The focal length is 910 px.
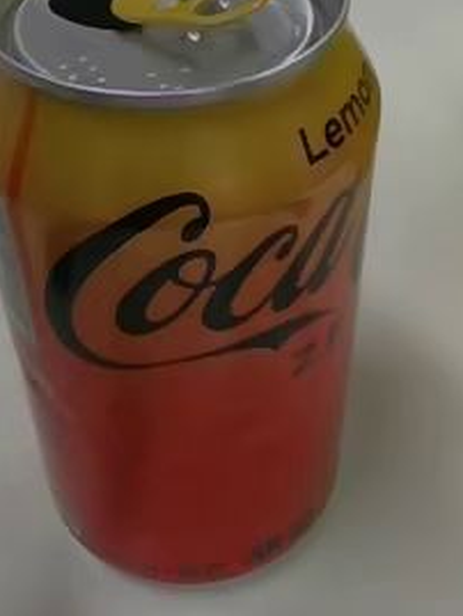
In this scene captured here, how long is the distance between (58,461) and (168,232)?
0.076 m

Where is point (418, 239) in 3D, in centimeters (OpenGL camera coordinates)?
(5.6, 2.1, -27.2)

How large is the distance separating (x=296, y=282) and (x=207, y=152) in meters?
0.029

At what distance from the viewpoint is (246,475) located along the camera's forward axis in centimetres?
16.9

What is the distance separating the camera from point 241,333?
0.450ft

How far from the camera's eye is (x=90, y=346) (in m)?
0.137

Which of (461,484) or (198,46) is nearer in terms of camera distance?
(198,46)

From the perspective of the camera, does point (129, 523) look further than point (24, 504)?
No

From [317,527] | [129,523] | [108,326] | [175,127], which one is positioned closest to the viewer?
[175,127]

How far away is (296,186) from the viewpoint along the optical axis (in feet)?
0.398

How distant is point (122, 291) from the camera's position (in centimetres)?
12.7

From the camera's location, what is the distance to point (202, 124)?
11.3 centimetres

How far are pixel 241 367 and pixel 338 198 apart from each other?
0.032 metres

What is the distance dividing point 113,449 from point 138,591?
5.4 cm

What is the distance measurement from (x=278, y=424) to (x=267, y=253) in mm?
45

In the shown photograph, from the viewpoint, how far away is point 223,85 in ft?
0.371

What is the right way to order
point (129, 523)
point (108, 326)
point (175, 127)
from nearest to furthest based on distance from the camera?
point (175, 127)
point (108, 326)
point (129, 523)

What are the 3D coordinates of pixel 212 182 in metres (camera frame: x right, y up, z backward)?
(-0.003, 0.016, -0.116)

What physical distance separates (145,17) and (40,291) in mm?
43

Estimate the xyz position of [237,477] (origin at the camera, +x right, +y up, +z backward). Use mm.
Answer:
(1, -30, -168)

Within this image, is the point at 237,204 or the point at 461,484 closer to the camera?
the point at 237,204

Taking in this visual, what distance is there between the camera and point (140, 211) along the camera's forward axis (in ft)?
0.384

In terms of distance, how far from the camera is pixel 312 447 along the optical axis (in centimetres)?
17.8
